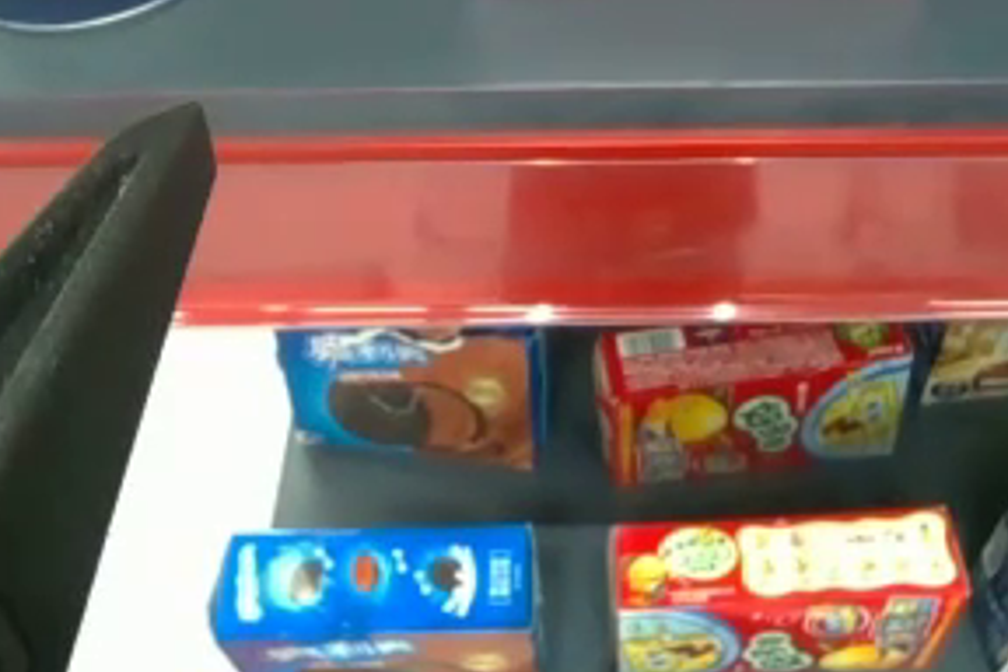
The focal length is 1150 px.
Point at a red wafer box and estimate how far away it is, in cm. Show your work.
Position in the image: (827, 593)
Opposite edges: (618, 604), (968, 585)
Size in the image = √((968 - 618)² + (604 - 585)²) = 351 px
Actual size ≈ 15.1 cm
Distance = focal length · actual size / size in the image = 1150 · 15.1 / 351 = 49.5 cm
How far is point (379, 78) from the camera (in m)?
0.217
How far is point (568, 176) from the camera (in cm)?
20.7
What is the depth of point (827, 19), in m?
0.223
